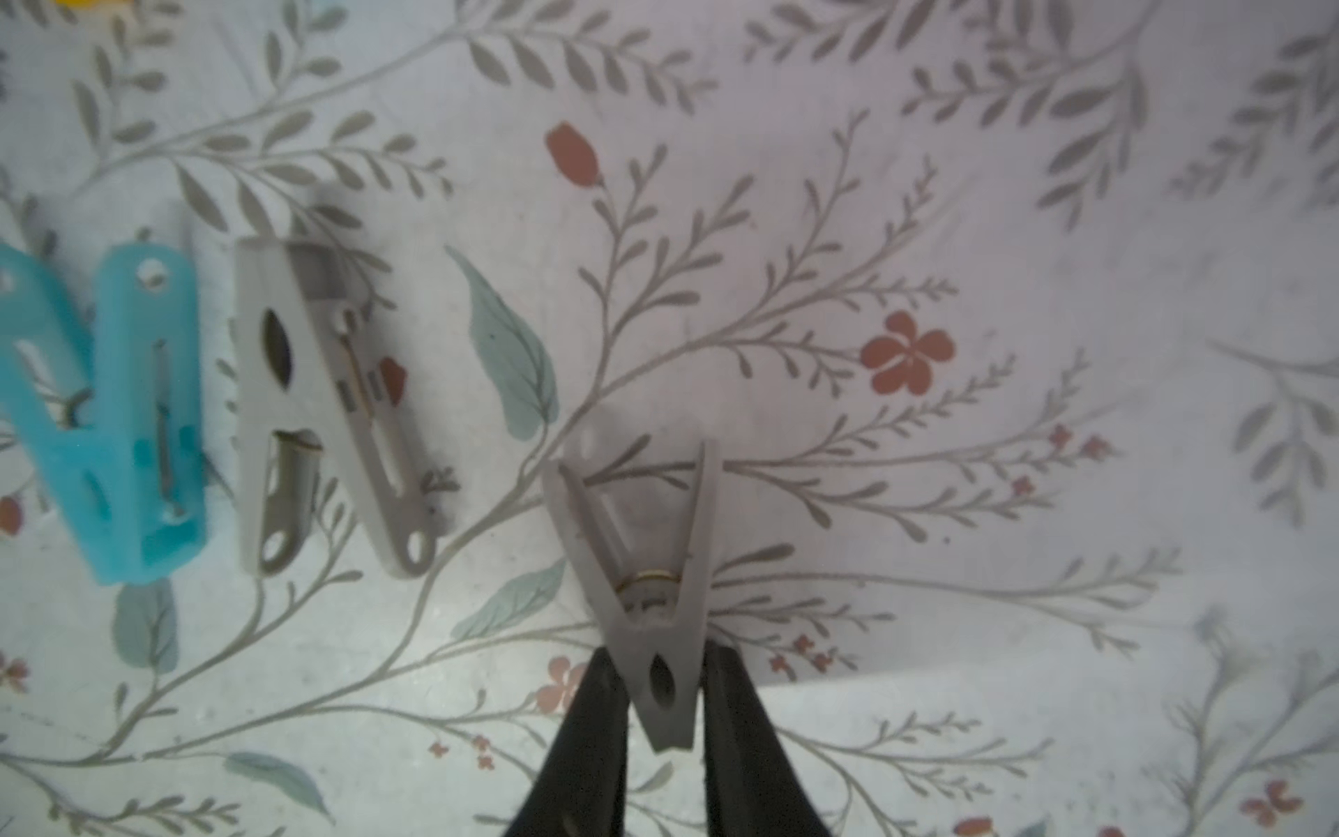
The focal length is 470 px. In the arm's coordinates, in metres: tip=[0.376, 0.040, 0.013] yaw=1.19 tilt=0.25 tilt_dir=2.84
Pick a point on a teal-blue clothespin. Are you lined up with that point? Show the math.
Teal-blue clothespin: at (118, 457)
Spot straight below the gripper: (666, 677)
Gap right in the image ≈ -0.091 m
Gap up in the image ≈ 0.045 m
Image right, in the arm's axes = (cos(yaw), sin(yaw)) = (cos(1.19), sin(1.19)) = (0.372, 0.928)
Image up, in the arm's axes = (-sin(yaw), cos(yaw)) = (-0.928, 0.372)
Move = gap right * image right + gap up * image up = -0.091 * (0.372, 0.928) + 0.045 * (-0.928, 0.372) = (-0.076, -0.068) m
Goal = tip + move = (0.376, 0.040) + (-0.076, -0.068) = (0.300, -0.028) m
Length of the move = sqrt((-0.076)^2 + (-0.068)^2) = 0.102 m
Lined up (within 0.02 m)? 0.102 >= 0.02, so no
